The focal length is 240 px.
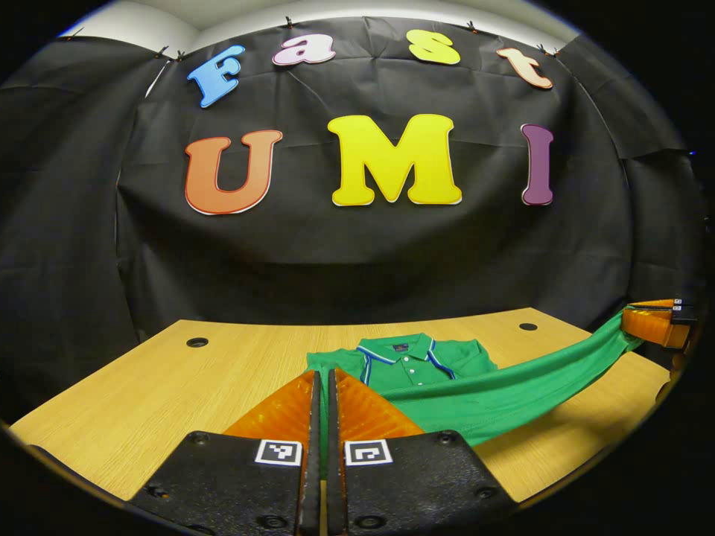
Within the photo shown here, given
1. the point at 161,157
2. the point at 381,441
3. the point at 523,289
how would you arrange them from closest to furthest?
the point at 381,441 → the point at 161,157 → the point at 523,289

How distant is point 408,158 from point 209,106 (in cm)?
63.3

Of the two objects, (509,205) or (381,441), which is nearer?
(381,441)

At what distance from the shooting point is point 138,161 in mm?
444

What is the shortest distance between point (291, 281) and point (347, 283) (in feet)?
0.46

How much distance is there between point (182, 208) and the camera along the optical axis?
506 millimetres

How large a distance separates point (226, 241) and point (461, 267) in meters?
0.62

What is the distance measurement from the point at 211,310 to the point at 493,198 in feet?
2.86

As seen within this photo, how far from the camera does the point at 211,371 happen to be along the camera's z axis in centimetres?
33.1

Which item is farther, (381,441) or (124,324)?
(124,324)

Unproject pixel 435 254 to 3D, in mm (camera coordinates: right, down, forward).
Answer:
(201, -40, 591)

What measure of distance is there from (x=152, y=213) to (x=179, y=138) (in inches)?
11.12

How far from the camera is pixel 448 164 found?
1.759 feet

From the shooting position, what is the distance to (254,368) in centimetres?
36.9

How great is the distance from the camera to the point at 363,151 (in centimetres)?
53.7

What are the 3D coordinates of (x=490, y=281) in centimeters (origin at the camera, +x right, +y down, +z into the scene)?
(39.1, 4.1, 62.3)

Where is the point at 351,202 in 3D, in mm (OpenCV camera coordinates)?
(-10, -181, 559)

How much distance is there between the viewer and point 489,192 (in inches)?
21.50

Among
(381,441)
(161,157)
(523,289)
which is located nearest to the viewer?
(381,441)

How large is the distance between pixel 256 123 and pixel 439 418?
0.82m

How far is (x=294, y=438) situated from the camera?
0.222 feet

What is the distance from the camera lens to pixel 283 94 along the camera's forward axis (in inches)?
19.68

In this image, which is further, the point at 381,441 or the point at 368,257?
the point at 368,257
